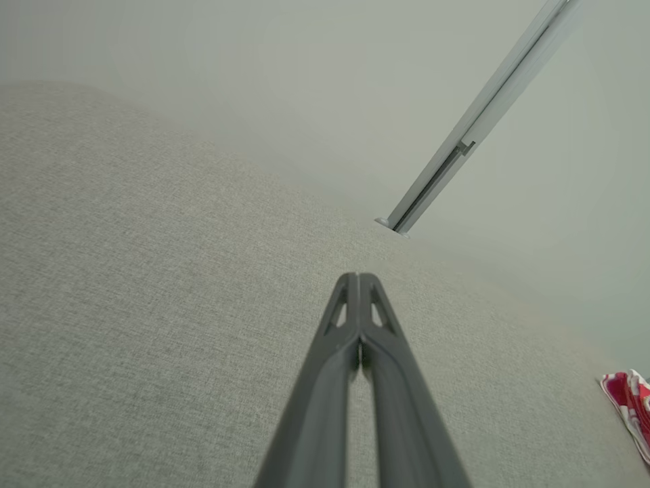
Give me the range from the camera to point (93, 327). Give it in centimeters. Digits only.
20.2

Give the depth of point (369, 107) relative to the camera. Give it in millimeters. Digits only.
705

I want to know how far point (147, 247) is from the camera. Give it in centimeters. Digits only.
26.2

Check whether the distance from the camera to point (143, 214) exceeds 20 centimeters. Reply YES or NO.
YES

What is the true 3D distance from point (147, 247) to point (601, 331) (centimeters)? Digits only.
124.4

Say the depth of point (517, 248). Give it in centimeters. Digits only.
82.1

